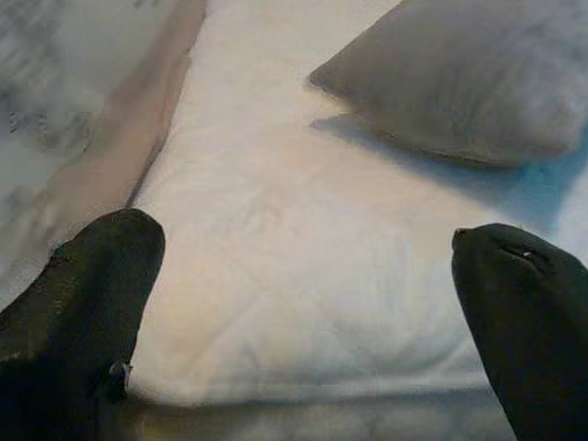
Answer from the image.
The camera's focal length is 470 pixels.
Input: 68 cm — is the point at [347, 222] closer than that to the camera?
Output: Yes
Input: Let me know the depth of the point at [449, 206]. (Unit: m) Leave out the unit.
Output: 0.404
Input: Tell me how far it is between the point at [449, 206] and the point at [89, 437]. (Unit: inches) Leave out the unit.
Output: 14.7
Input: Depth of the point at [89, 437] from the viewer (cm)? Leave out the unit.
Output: 7.0
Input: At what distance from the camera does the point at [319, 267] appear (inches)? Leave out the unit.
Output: 15.0
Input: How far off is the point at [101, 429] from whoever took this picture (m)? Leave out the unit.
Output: 0.073
